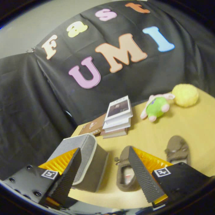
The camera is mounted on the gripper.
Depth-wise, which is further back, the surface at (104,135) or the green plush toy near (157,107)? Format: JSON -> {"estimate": "surface at (104,135)"}
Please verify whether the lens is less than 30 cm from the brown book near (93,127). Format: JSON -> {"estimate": false}
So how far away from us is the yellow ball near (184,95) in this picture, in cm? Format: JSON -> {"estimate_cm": 41.1}
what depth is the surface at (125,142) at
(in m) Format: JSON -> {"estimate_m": 0.469}
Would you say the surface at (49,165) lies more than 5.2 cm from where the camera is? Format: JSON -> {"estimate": true}
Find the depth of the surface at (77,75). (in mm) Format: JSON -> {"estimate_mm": 911}
